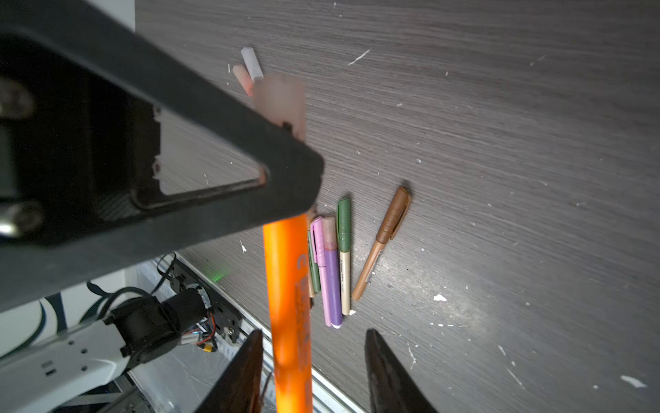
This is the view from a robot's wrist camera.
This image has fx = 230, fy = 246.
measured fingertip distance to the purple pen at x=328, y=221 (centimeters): 18
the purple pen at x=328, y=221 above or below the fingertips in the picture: above
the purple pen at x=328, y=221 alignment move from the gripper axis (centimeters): right by 1 / down by 5
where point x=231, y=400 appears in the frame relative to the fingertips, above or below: below
